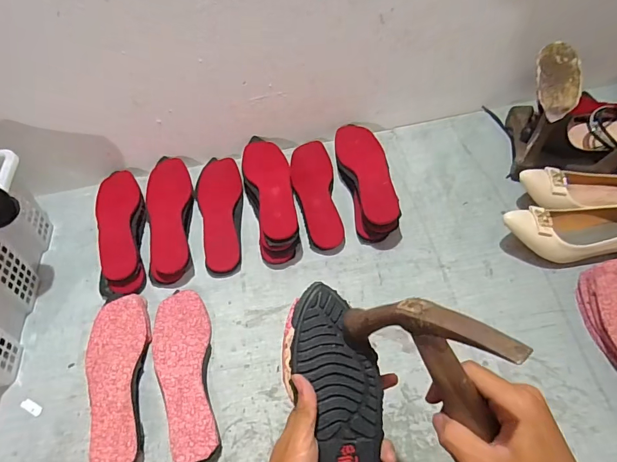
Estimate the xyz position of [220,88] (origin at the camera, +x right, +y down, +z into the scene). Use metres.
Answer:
(-0.147, -0.237, 0.696)

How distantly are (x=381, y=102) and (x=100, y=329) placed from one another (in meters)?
0.608

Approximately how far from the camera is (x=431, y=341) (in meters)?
0.293

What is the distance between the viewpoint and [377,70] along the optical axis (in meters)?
0.723

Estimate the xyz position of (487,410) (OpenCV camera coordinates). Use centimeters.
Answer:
(12.8, 13.0, 30.1)

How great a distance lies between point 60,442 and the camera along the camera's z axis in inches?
22.08

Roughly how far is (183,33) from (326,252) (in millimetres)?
400

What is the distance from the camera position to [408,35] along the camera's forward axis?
2.262 ft

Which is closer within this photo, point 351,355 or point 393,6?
point 351,355

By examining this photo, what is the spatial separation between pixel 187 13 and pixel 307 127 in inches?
11.20

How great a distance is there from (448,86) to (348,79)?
8.04 inches

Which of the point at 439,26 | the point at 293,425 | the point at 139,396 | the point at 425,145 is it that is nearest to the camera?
the point at 293,425

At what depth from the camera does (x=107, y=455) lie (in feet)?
1.699

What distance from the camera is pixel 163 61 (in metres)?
0.645

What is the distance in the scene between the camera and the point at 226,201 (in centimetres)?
75.5

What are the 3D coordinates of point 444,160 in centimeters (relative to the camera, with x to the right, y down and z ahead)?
(25.6, -13.2, 78.7)

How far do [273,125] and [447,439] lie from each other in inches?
24.10

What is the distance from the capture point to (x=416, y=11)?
2.154ft

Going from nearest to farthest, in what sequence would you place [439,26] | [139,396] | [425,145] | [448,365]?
1. [448,365]
2. [139,396]
3. [439,26]
4. [425,145]

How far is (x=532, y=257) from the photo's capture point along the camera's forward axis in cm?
64.8

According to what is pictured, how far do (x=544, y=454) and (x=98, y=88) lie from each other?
730 millimetres
